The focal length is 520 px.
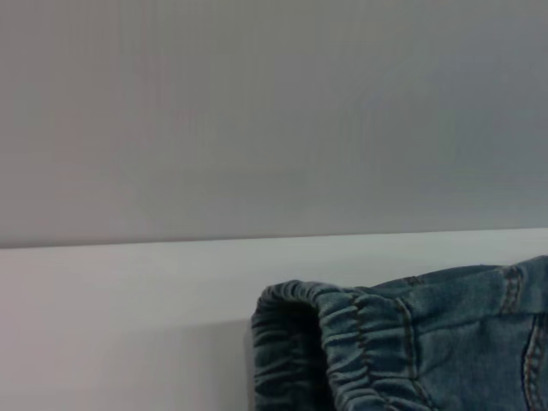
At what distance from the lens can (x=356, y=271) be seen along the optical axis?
0.333 meters

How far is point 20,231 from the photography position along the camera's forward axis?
33.1 cm

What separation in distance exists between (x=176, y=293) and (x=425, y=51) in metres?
0.195

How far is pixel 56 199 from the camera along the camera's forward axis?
0.319 metres

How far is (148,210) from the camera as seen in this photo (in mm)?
330

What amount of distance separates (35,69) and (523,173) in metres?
0.298

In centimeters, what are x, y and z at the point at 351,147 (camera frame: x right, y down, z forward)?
(5.0, -3.6, 31.2)

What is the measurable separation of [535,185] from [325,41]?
190 mm

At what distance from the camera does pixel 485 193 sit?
353mm

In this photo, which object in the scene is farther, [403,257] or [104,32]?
[403,257]

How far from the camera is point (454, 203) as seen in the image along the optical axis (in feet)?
1.167

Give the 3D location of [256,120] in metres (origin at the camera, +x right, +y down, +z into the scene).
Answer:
(-0.007, -0.049, 0.291)

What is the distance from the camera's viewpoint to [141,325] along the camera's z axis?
0.295 metres

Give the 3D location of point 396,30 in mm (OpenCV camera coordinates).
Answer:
(64, -89, 263)

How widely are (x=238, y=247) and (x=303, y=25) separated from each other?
0.151 metres

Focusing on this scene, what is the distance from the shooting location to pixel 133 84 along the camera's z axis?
0.268m

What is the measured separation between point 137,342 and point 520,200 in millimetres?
267

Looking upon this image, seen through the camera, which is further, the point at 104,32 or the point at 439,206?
the point at 439,206

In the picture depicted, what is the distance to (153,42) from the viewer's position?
0.829ft

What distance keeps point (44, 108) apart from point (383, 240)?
22.4cm
